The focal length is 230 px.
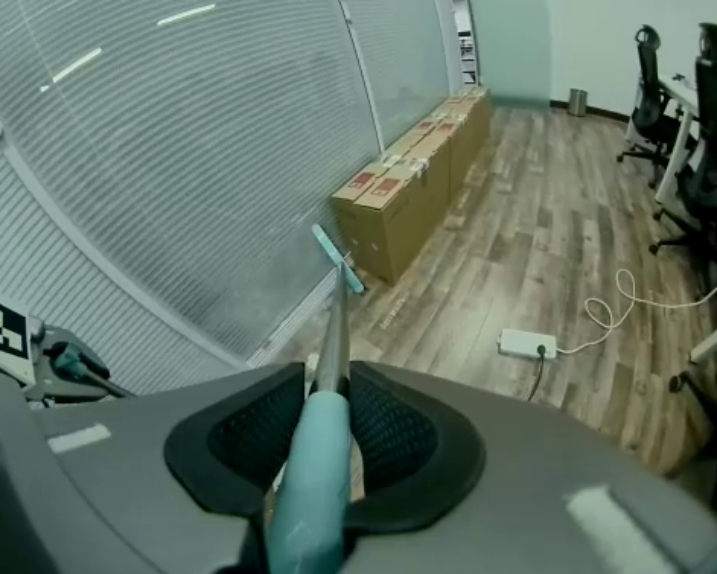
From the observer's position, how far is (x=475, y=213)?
1285 mm

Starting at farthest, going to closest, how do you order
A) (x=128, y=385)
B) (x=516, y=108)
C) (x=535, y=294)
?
(x=516, y=108) > (x=535, y=294) > (x=128, y=385)

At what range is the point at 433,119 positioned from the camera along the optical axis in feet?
3.978

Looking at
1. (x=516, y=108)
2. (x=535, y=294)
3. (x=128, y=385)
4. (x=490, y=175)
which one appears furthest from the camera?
(x=516, y=108)

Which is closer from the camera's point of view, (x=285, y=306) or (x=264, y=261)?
(x=264, y=261)

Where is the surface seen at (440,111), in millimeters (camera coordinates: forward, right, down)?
(1281, 604, -1164)

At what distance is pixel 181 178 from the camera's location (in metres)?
0.462

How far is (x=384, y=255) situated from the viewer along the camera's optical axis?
0.961m

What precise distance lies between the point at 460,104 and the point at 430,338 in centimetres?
163.7

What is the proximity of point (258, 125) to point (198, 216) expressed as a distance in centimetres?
34.1

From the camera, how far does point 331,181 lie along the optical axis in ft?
2.971

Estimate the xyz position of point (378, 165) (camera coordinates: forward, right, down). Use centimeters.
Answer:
(96.7, 10.3, -55.4)

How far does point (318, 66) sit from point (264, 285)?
0.876m

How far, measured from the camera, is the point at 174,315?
0.584 metres

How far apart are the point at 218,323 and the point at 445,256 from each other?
3.545 ft

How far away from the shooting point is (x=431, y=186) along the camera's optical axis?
1023mm

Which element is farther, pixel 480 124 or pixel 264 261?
pixel 480 124

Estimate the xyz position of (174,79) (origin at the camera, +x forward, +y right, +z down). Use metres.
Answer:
(0.318, -0.449, -0.508)

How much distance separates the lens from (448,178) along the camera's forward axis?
1.183 meters

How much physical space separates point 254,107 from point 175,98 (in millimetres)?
239

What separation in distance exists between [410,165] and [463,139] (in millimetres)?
672

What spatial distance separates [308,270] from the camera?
1030 millimetres
